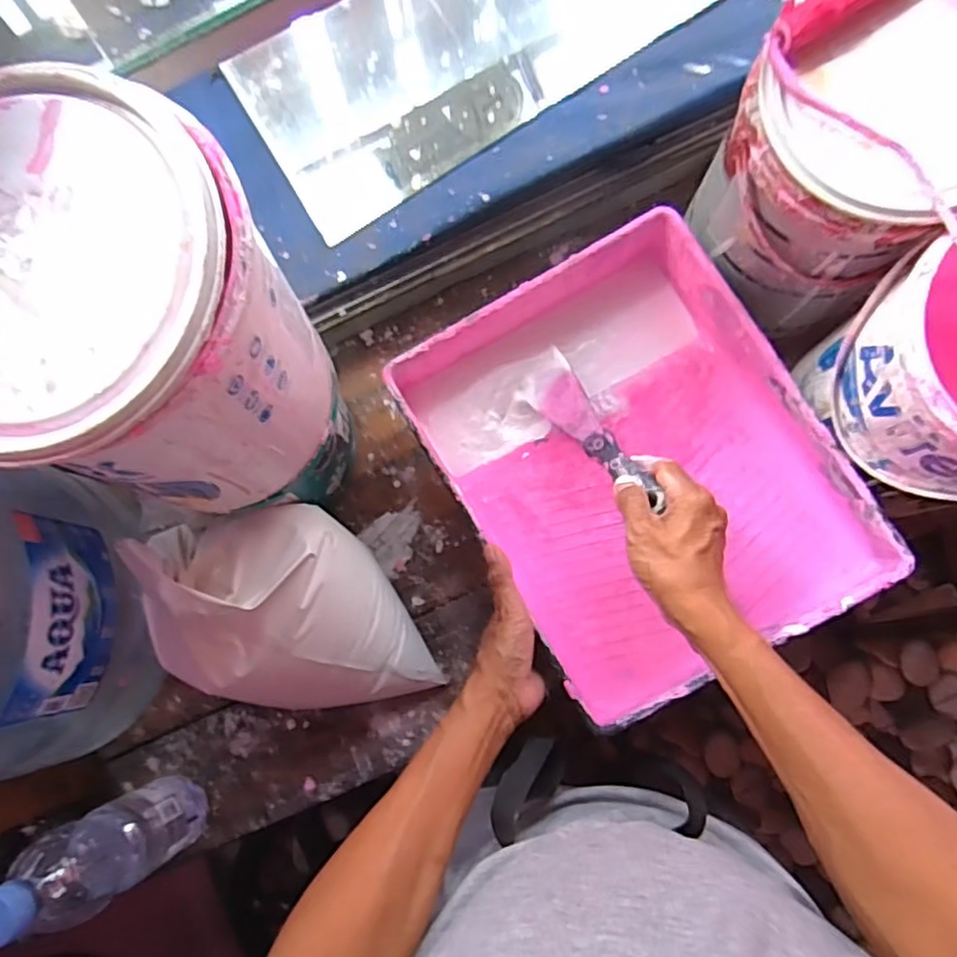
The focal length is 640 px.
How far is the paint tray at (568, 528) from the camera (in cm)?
54.8
